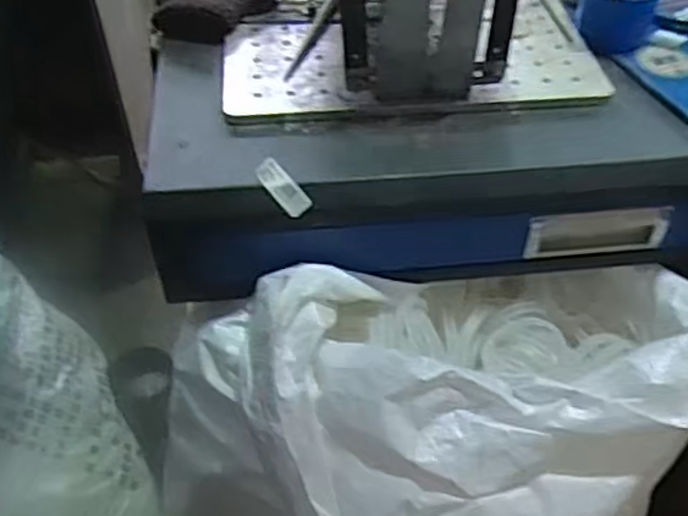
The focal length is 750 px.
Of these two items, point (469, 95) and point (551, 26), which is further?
point (551, 26)

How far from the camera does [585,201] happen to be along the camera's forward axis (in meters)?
0.543

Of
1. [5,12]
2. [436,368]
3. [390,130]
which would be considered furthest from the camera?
[5,12]

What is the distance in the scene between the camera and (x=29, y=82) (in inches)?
61.74

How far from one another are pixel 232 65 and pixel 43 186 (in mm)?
1110

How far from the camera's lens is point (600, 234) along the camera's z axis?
550 millimetres

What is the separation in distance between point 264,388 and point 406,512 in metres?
0.123

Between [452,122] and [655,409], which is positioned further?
[452,122]

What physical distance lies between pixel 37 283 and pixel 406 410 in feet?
4.171

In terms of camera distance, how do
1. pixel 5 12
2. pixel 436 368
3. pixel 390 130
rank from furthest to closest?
pixel 5 12
pixel 390 130
pixel 436 368

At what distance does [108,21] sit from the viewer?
3.806ft

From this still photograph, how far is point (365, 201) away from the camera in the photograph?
51.3cm

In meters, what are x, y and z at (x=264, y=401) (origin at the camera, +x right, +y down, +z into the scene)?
(-0.052, 0.094, 0.492)

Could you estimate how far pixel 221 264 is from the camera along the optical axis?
54.2 cm

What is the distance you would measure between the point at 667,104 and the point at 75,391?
741mm

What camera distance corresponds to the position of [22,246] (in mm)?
1495

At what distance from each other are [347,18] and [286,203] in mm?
137

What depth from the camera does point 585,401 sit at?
0.477m

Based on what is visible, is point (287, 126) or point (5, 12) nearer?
point (287, 126)

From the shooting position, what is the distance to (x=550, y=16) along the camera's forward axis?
645 mm

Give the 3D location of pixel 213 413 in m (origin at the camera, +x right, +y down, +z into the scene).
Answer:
(-0.093, 0.112, 0.540)

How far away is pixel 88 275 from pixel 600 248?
1338 mm

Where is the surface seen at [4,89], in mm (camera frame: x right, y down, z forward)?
(-634, -314, 1454)
